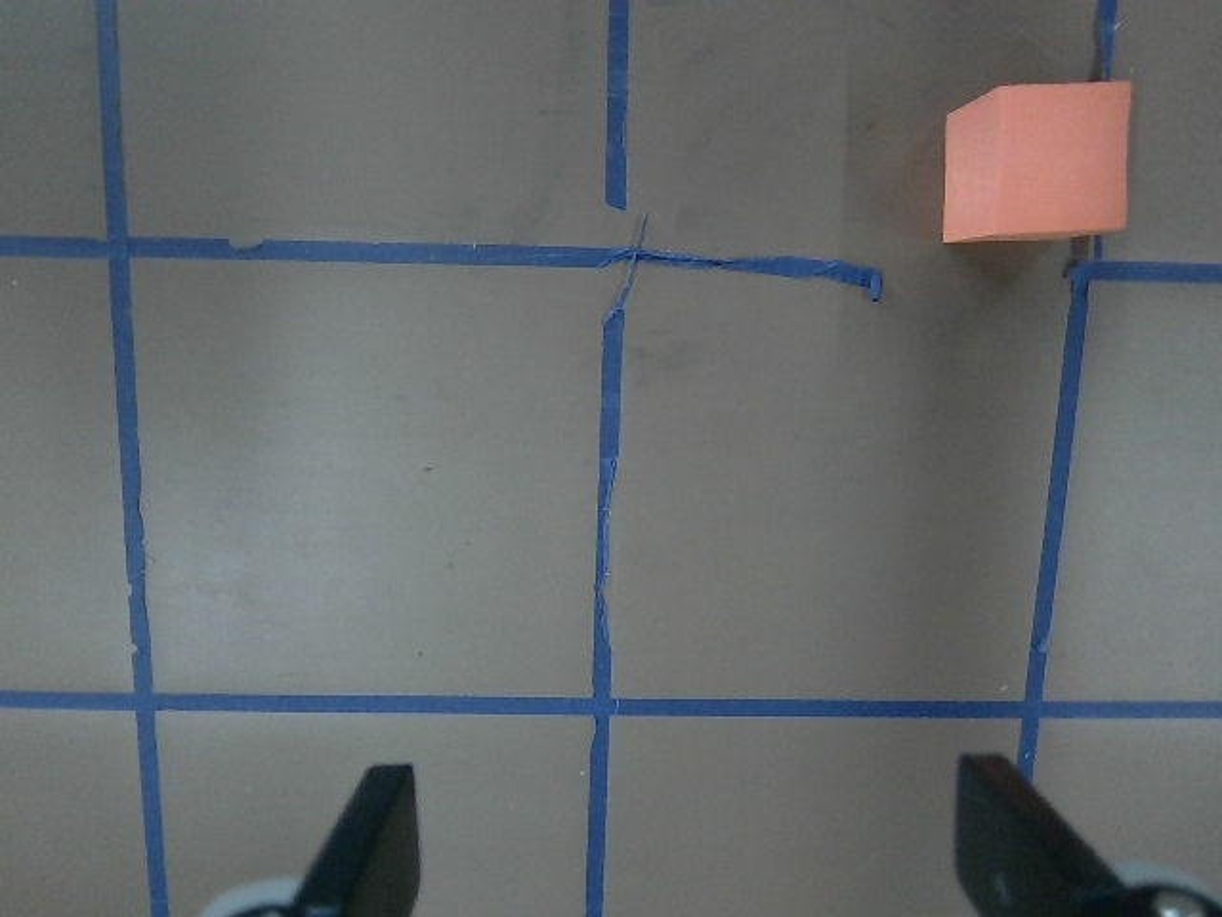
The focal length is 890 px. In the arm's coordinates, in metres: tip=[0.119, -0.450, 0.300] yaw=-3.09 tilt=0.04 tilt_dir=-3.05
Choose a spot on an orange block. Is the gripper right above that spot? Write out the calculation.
Orange block: pixel (1037, 153)
Going straight down, the gripper lands at: (622, 513)
Gap right in the image ≈ 0.180 m
Gap up in the image ≈ 0.162 m
Image right, in the arm's axes = (cos(yaw), sin(yaw)) = (cos(-3.09), sin(-3.09)) = (-0.999, -0.052)
Image up, in the arm's axes = (-sin(yaw), cos(yaw)) = (0.052, -0.999)
Move = gap right × image right + gap up × image up = 0.180 × (-0.999, -0.052) + 0.162 × (0.052, -0.999) = (-0.171, -0.171) m
New position = tip + move = (0.119, -0.450) + (-0.171, -0.171) = (-0.052, -0.621) m
Distance to move = √((-0.171)² + (-0.171)²) = 0.242 m
Lined up (within 0.02 m)? 0.242 ≥ 0.02, so no
